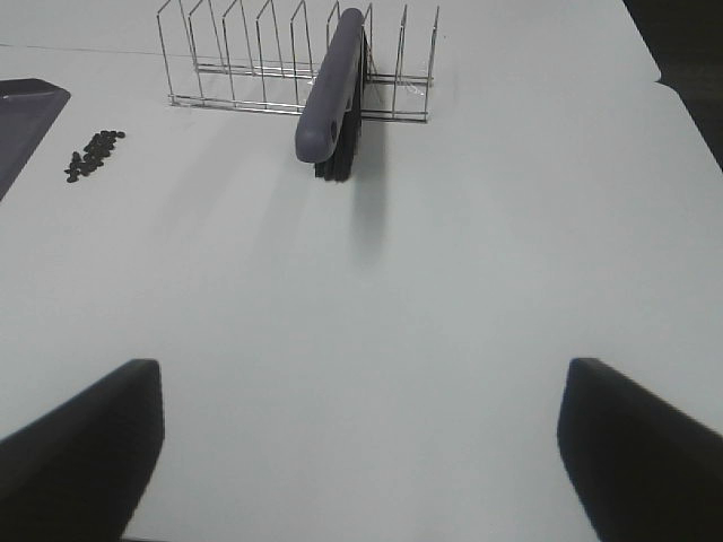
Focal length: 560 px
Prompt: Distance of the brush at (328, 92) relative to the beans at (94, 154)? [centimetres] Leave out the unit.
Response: 28.8

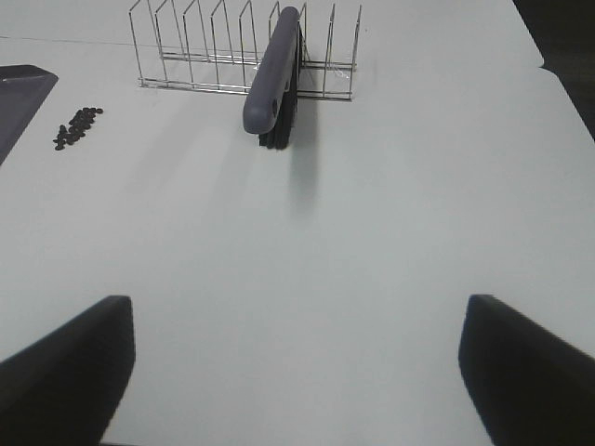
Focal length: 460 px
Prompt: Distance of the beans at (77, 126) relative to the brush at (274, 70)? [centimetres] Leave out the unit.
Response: 28.4

